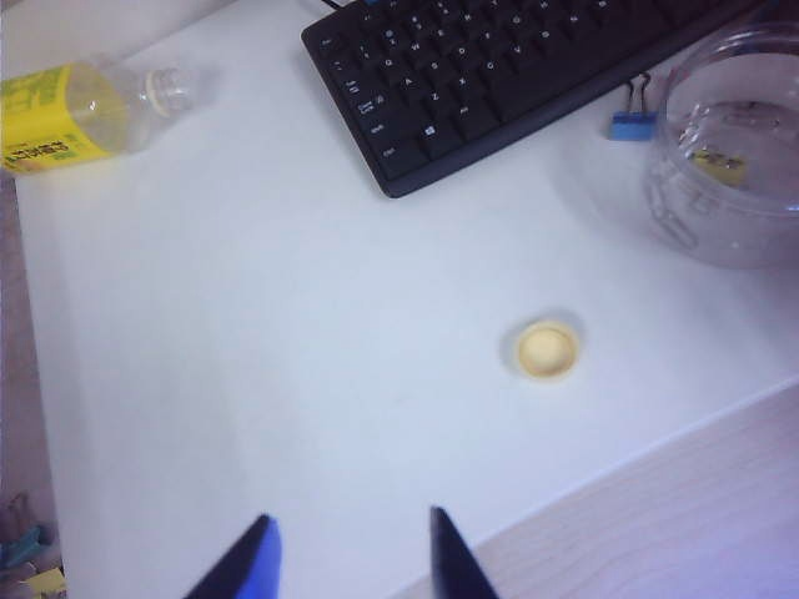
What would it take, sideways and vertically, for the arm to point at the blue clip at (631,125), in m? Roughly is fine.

right 0.14 and up 0.01

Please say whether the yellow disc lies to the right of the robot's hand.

Yep

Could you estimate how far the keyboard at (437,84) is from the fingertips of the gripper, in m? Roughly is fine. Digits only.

0.31

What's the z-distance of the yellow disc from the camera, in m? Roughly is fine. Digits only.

0.30

